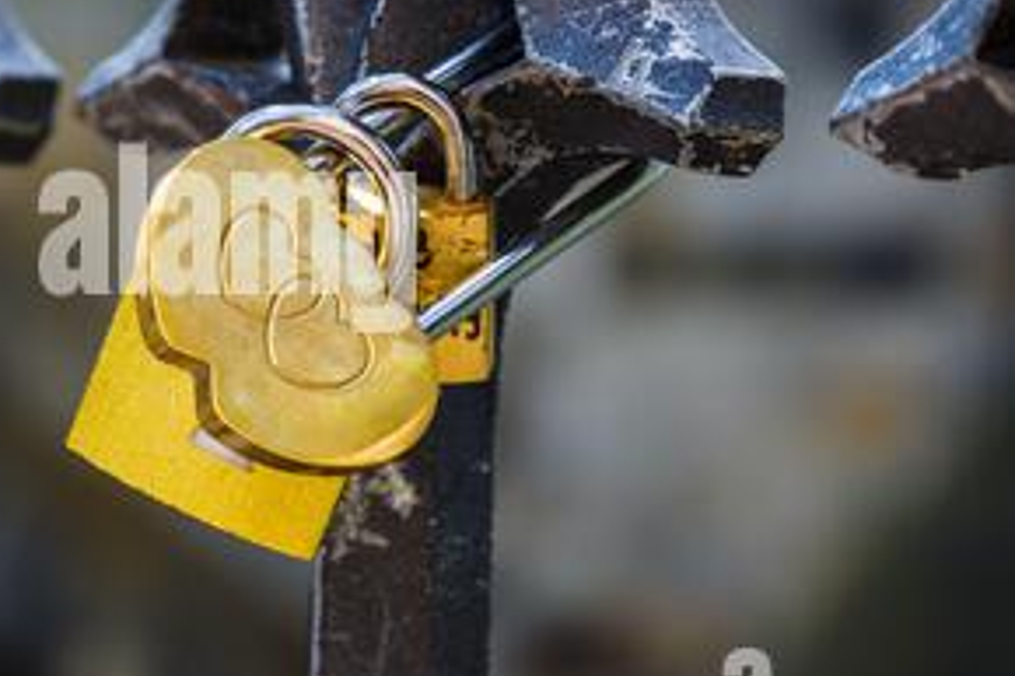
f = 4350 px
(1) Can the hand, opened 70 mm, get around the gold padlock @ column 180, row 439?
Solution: Yep
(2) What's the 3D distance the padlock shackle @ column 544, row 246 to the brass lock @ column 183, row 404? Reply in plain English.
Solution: Going straight from the padlock shackle @ column 544, row 246 to the brass lock @ column 183, row 404 covers 60 mm.
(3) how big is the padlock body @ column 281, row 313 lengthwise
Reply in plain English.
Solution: The span of the padlock body @ column 281, row 313 along its longest direction is 46 mm.
